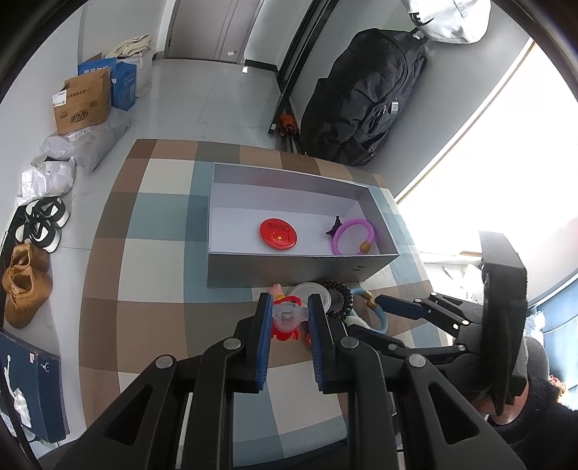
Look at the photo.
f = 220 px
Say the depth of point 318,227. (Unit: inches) It's roughly 10.7 inches from the lens.
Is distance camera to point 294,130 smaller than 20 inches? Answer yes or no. no
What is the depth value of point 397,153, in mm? Approximately 480 millimetres.
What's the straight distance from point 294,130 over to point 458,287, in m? Roughly 1.367 metres in a straight line.
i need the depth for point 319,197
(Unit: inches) Estimated at 10.1 inches.
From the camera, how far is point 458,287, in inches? It's roughly 43.2 inches from the lens.
